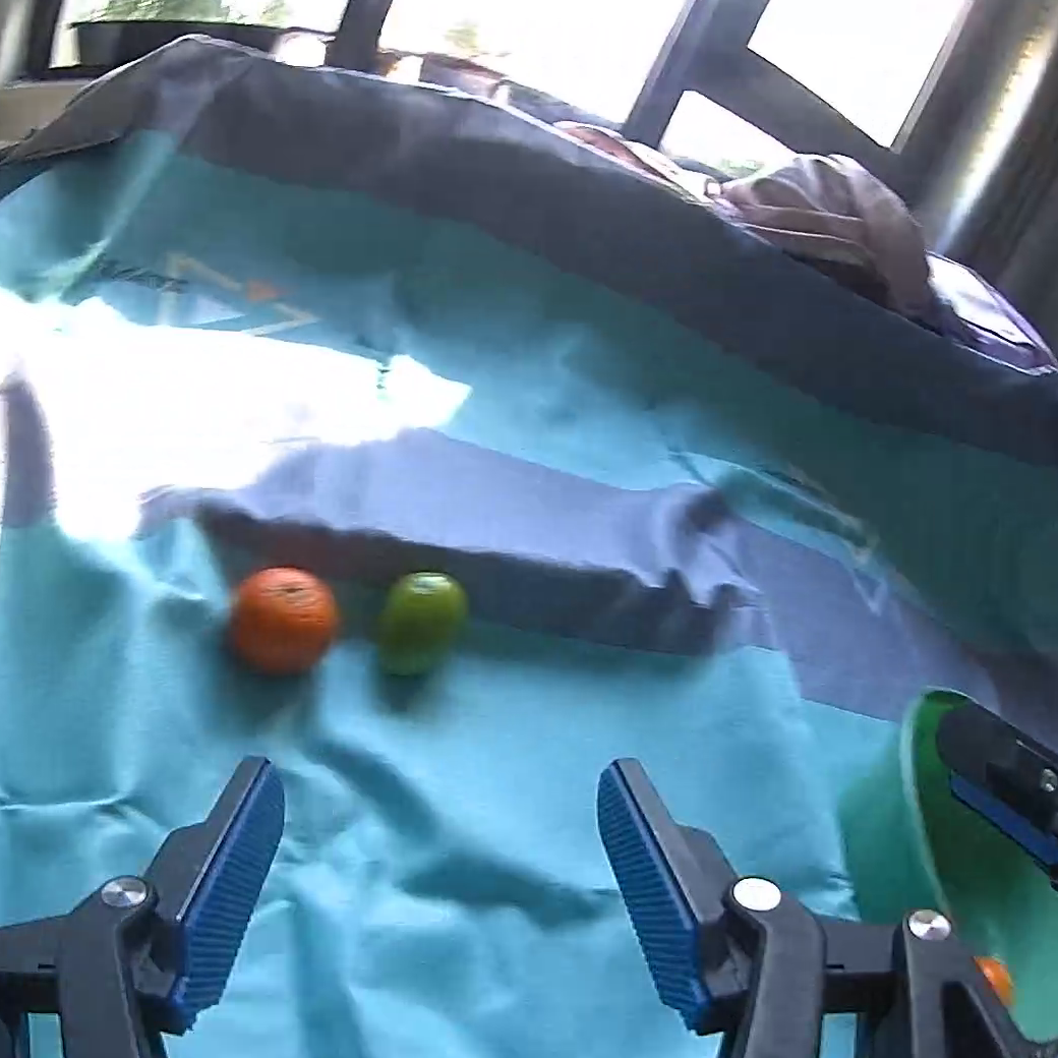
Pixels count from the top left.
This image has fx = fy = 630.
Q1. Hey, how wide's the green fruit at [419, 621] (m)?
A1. 0.036

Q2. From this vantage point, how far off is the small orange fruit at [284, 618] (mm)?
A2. 223

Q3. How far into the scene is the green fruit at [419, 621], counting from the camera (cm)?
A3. 24.9

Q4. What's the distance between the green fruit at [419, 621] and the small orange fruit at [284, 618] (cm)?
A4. 5.5

